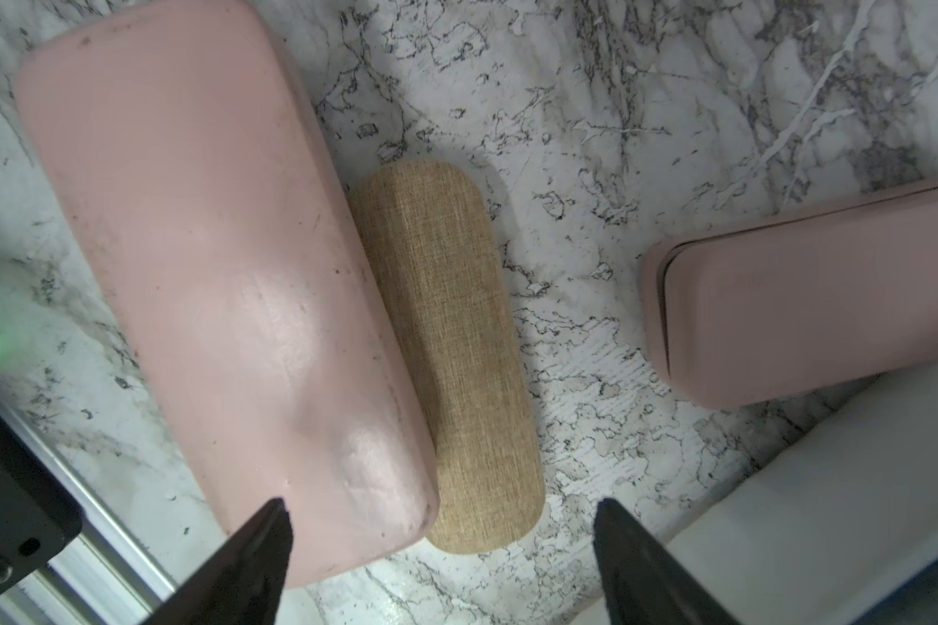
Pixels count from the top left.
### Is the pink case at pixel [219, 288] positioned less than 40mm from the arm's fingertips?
No

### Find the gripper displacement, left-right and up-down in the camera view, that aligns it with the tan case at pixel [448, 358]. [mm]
Right 0mm; up 8mm

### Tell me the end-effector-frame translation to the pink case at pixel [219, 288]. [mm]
Left 59mm; up 45mm; forward 25mm

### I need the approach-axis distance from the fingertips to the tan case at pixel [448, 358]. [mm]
48mm

